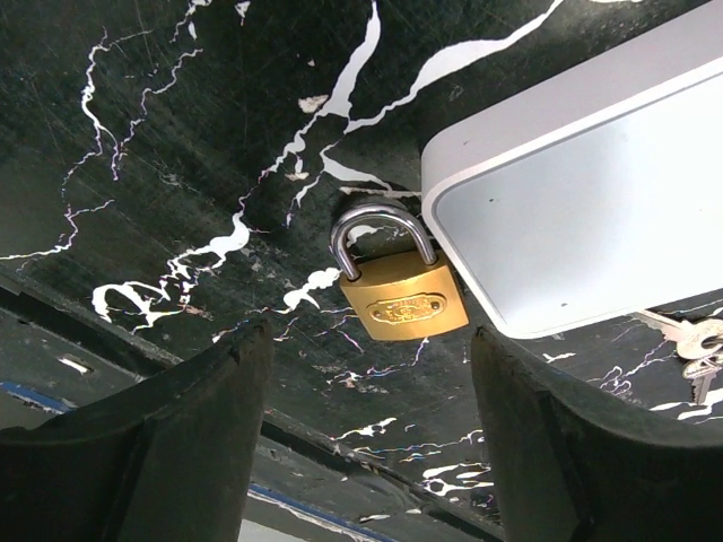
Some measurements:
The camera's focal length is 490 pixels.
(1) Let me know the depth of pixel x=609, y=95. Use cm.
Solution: 9.9
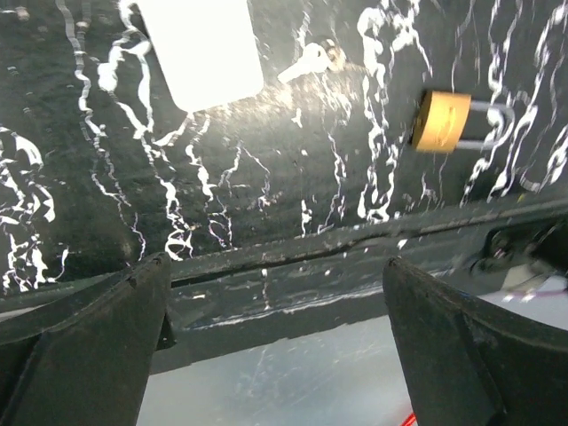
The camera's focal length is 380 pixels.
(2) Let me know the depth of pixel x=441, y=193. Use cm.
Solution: 44.0
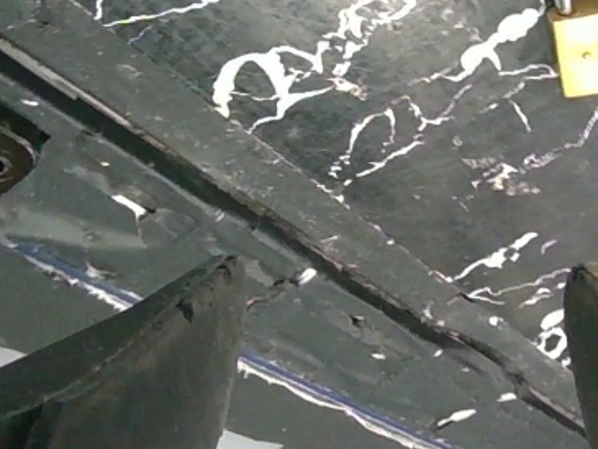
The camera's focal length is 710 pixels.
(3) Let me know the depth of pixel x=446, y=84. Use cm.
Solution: 22.8
